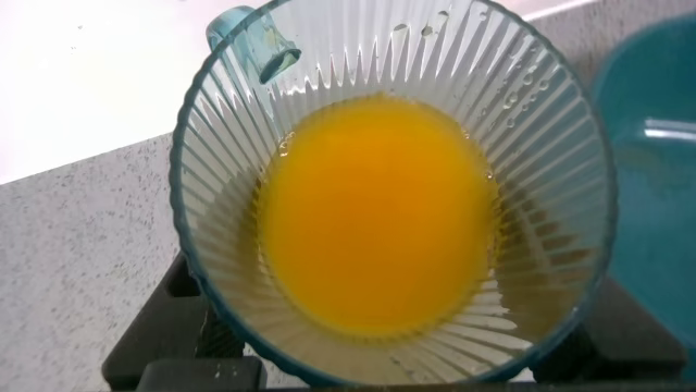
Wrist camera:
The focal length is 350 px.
the spot at pixel [659, 164] observed depth ... 25.2 centimetres
the spot at pixel [153, 262] distance from viewpoint ... 33.0 centimetres
the spot at pixel [669, 44] vs the spot at pixel [160, 267] nearer ... the spot at pixel [669, 44]
the spot at pixel [147, 215] camera distance ... 35.0 centimetres
depth to the spot at pixel [100, 277] ... 33.8 centimetres
the spot at pixel [659, 164] to the spot at pixel [160, 267] dist ... 41.6 centimetres
range the spot at pixel [100, 277] to the spot at pixel [147, 215] ... 7.3 centimetres
